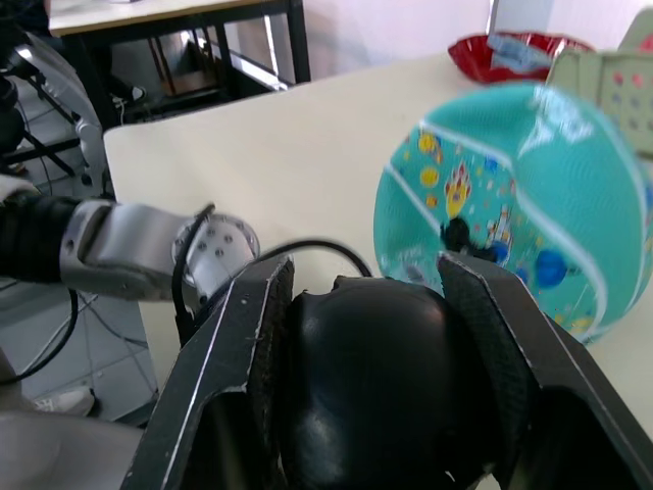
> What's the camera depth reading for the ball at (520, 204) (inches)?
8.6 inches
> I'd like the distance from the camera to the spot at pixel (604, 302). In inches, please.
8.0 inches
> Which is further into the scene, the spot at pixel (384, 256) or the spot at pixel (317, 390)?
the spot at pixel (384, 256)
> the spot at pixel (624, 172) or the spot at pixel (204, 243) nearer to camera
the spot at pixel (624, 172)
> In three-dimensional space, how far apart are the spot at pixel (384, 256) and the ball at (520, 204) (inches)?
3.8 inches
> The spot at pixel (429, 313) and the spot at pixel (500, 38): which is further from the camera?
the spot at pixel (500, 38)
